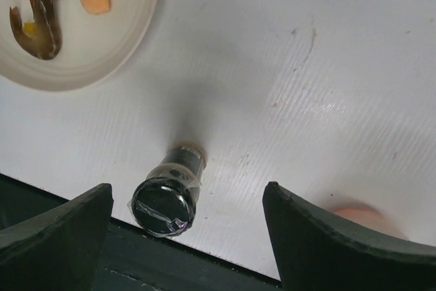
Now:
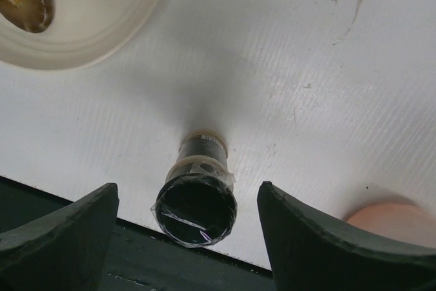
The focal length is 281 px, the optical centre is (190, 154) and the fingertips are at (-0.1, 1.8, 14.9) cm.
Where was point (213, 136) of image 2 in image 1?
[193, 147]
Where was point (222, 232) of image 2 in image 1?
[183, 225]
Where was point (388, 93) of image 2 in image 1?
[344, 112]
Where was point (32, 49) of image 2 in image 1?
[43, 73]
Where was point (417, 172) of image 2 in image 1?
[375, 181]
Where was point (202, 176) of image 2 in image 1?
[166, 179]
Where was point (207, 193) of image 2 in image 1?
[170, 192]
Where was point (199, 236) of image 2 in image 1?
[165, 227]
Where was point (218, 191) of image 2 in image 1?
[178, 192]
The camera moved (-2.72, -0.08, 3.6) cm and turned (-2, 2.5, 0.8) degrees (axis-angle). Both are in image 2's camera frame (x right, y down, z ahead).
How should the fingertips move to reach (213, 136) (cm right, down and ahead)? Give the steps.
Same point in image 1: (193, 147)
Lens distortion: small
With the camera's turn undone = (193, 147) rotated by (2, -2.5, -0.8) degrees = (181, 137)
Disparity in x = 181 - 213 = -32 px
Pixels from centre = 181 - 190 = -9 px
Depth = (focal length · move right - pixels from centre · move ahead) / disparity = (281 · (-2.72) - (-9) · 3.6) / (-32) = (-764.32 - (-32.4)) / (-32) = -731.92 / (-32) = 22.9 cm
Right of the camera = (x - centre x) · depth / focal length = (213 - 190) · 22.9 / 281 = 1.9 cm
Down from the camera = (y - centre y) · depth / focal length = (136 - 154) · 22.9 / 281 = -1.5 cm
Offset = (right, down, depth) - fingertips = (1.9, -1.5, 22.9) - (-0.1, 1.8, 14.9) = (2.0, -3.3, 8.0) cm
If I closed now, would that point be between the fingertips? no
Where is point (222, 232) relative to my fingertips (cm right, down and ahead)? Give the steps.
Same point in image 1: (183, 225)
Lens distortion: small
With the camera's turn undone = (183, 225) rotated by (2, -2.5, -0.8) degrees = (172, 215)
Disparity in x = 172 - 222 = -50 px
Pixels from centre = 172 - 190 = -18 px
Depth = (focal length · move right - pixels from centre · move ahead) / disparity = (281 · (-2.72) - (-18) · 3.6) / (-50) = (-764.32 - (-64.8)) / (-50) = -699.52 / (-50) = 14.0 cm
Right of the camera = (x - centre x) · depth / focal length = (222 - 190) · 14.0 / 281 = 1.6 cm
Down from the camera = (y - centre y) · depth / focal length = (232 - 154) · 14.0 / 281 = 3.9 cm
Offset = (right, down, depth) - fingertips = (1.6, 3.9, 14.0) - (-0.1, 1.8, 14.9) = (1.7, 2.1, -0.9) cm
If I closed now, would that point be between the fingertips? yes
